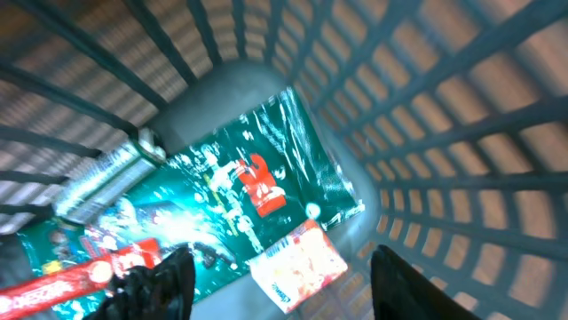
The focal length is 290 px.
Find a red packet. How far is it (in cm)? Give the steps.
Pixel: (300, 265)
Endpoints: (264, 290), (331, 243)
Size in pixels = sqrt((331 - 264)^2 + (290 - 243)^2) = 82 px
Real size: about 7.2 cm
Distance = focal length * real size / size in pixels = 290 * 7.2 / 82 = 25.5 cm
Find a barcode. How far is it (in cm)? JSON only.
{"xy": [282, 244], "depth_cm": 25.9}
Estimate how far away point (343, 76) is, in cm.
20.3
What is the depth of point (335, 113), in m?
0.25
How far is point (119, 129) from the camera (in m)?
0.25
